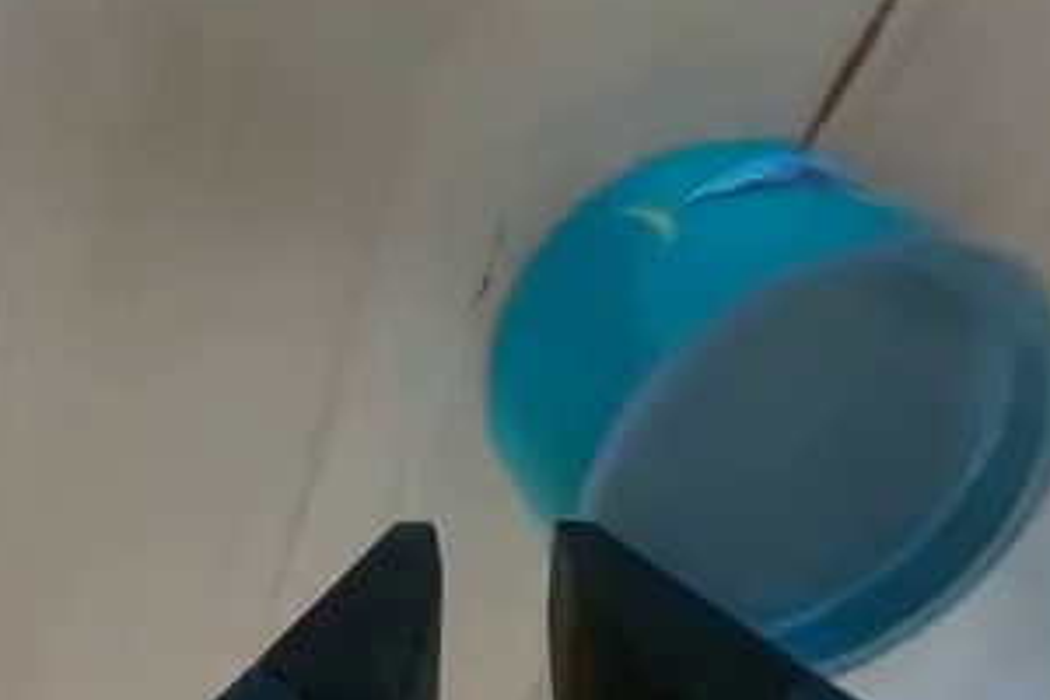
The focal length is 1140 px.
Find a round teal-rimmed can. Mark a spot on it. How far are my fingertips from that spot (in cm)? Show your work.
Where the fingertips would meet: pixel (485, 570), depth: about 11.0 cm
Round teal-rimmed can: pixel (785, 365), depth: about 13.0 cm
Forward = object depth - fingertip depth = 13.0 - 11.0 = 2.0 cm
Right of the fingertips: about 3.6 cm
Down from the fingertips: about -2.0 cm
Total distance = sqrt(forward^2 + right^2 + down^2) = sqrt(2.0^2 + 3.6^2 + (-2.0)^2) = 4.6 cm
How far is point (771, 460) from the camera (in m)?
0.136
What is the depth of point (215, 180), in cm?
12.8
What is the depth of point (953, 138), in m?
0.150
